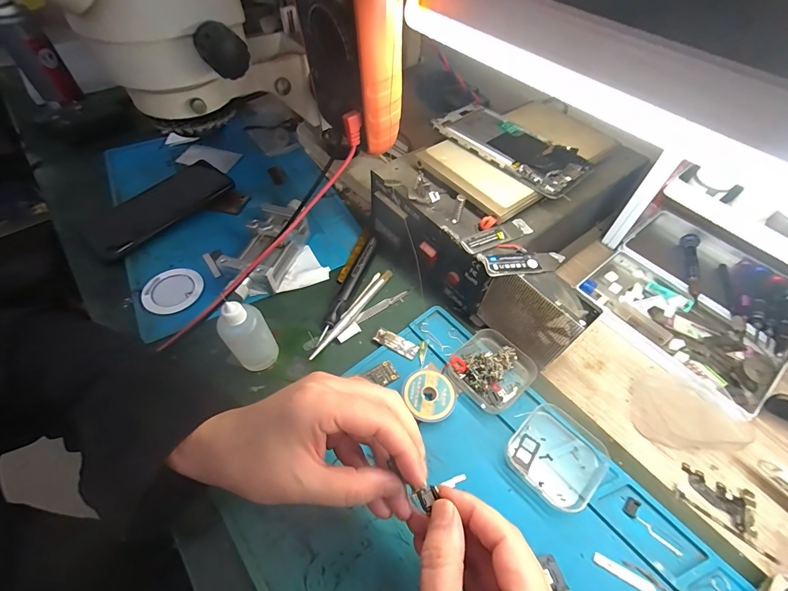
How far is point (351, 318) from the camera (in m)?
0.352
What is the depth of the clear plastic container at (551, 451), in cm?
27.6
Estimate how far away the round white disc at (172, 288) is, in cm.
36.7
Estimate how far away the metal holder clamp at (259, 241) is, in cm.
38.5
